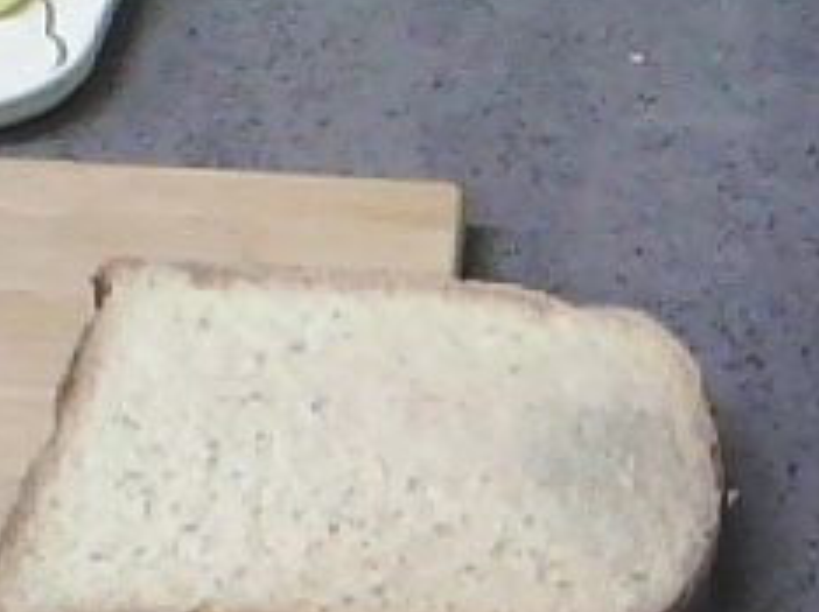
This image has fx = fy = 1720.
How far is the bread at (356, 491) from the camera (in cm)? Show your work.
True size: about 13.6 cm
Opposite edges: (25, 478), (721, 506)
Size in pixels = sqrt((721 - 25)^2 + (506 - 478)^2) = 697 px
Depth = focal length * true size / size in pixels = 1720 * 13.6 / 697 = 33.6 cm
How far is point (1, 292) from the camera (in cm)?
40.6
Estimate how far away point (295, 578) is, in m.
0.32
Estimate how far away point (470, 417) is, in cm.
35.4
